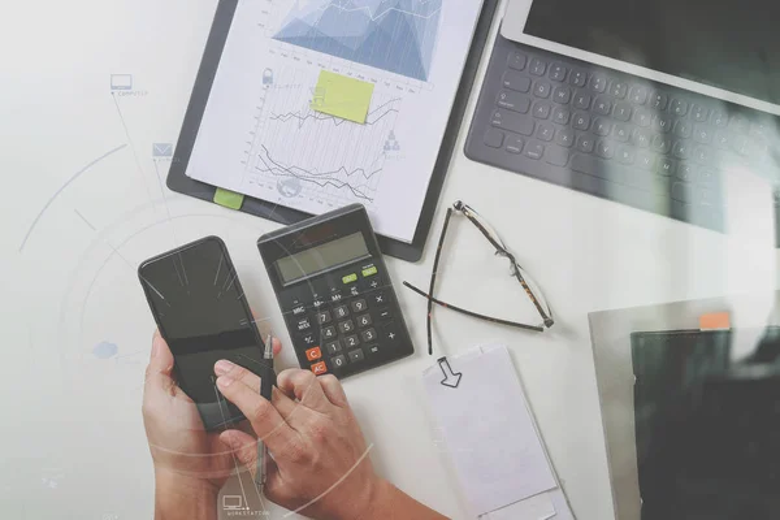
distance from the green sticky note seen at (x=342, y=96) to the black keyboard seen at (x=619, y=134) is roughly 9.0 inches
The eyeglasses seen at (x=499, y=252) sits 33.4 inches from the camera.
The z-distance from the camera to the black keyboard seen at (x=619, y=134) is 33.2 inches.
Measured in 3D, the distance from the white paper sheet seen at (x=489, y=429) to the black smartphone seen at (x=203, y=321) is 9.7 inches.
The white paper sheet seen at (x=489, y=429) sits 33.1 inches from the camera.
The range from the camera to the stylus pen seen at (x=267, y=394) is 32.2 inches.
